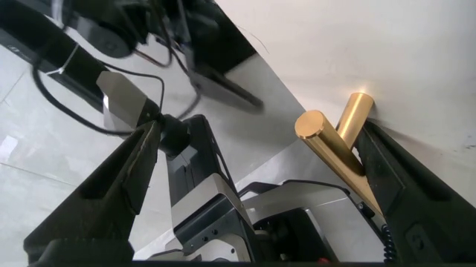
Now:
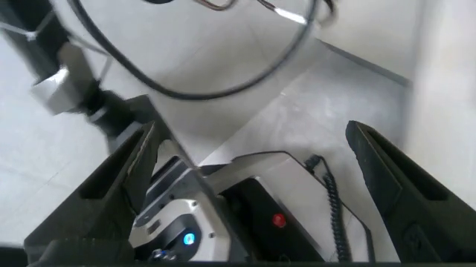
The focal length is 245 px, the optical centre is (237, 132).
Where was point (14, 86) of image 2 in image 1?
[92, 116]
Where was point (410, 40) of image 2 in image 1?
out of view
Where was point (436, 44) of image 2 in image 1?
out of view
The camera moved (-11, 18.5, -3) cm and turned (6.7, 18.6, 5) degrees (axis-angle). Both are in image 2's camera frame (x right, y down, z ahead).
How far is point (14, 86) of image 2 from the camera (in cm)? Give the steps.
Same point in image 1: (92, 116)
Lens distortion: small
Corrected for the turn = (92, 116) rotated by (-6.7, -18.6, -5) degrees = (-47, 165)
Shift in y = 165 - 86 = 79 px
Pixels from centre = 165 - 132 = 33 px
Depth = (focal length * move down - pixels from centre * move ahead) / shift = (245 * 18.5 - 33 * (-3)) / 79 = (4532.5 - (-99)) / 79 = 4631.5 / 79 = 58.6 cm
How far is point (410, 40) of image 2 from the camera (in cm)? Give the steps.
Same point in image 1: out of view, so can't triangulate
Estimated depth ~ 56.5 cm
